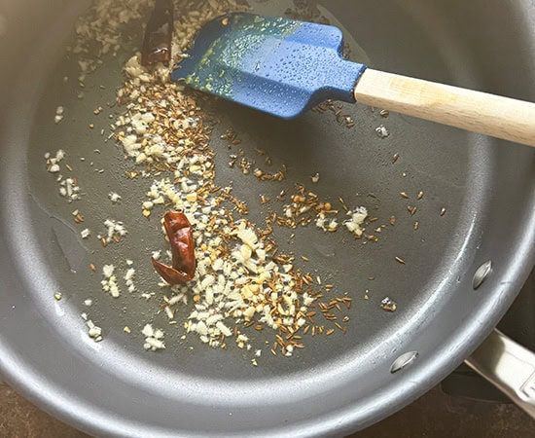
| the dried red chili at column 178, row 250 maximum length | 36 mm. |
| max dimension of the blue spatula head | 94 mm. |
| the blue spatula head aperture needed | 49 mm. |
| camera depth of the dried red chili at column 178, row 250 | 538 mm. |
